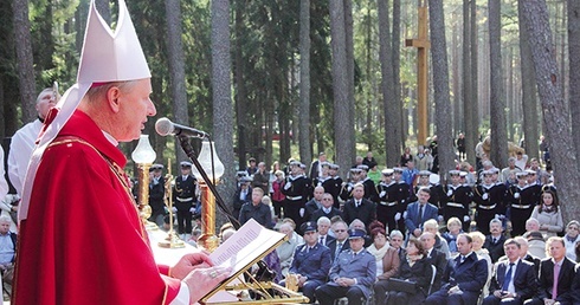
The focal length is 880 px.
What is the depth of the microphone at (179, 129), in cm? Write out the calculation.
Edge pixels: (155, 130), (207, 133)
True size across the line of sight ~ 24.6 cm
Apparent size = sqrt((207 - 155)**2 + (133 - 130)**2) = 52 px
Distance = focal length * true size / apparent size = 880 * 24.6 / 52 = 416.3 cm
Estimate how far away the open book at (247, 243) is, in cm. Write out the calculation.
Edge pixels: (230, 275), (280, 232)
True size across the line of sight ~ 25.5 cm
Apparent size = sqrt((280 - 230)**2 + (275 - 232)**2) = 66 px
Distance = focal length * true size / apparent size = 880 * 25.5 / 66 = 340.0 cm
